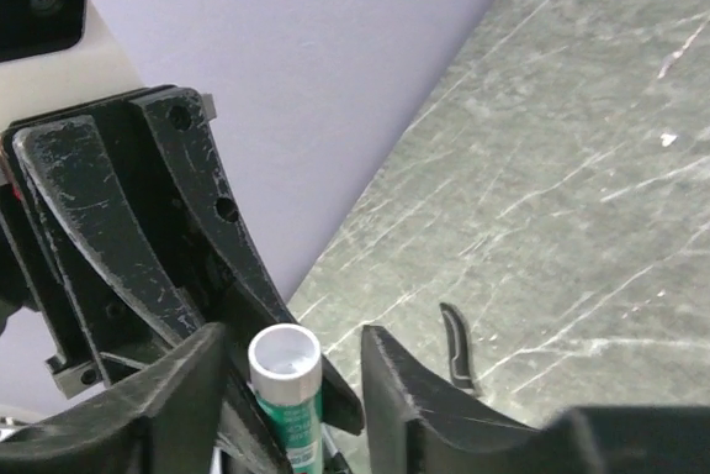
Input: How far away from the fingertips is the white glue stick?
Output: 1.4 centimeters
